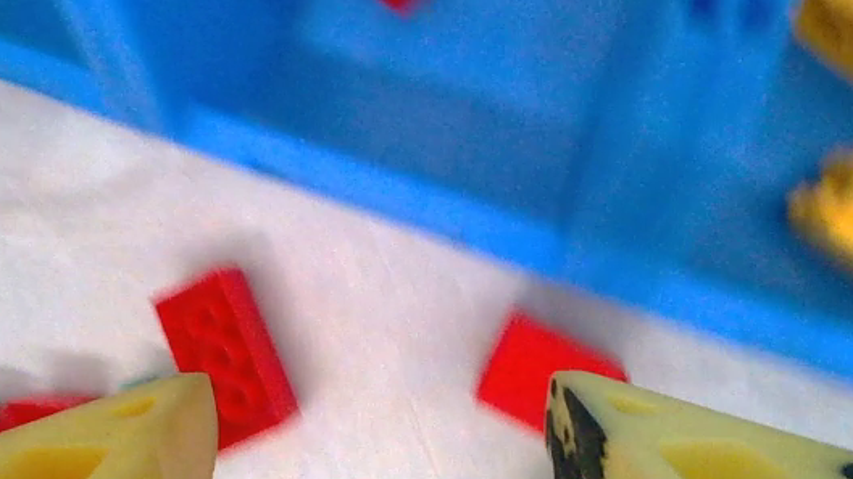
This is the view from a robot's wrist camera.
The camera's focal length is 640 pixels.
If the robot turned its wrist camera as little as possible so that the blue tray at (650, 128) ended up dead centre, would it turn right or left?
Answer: Right
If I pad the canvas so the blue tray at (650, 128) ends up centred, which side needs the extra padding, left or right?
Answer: Right
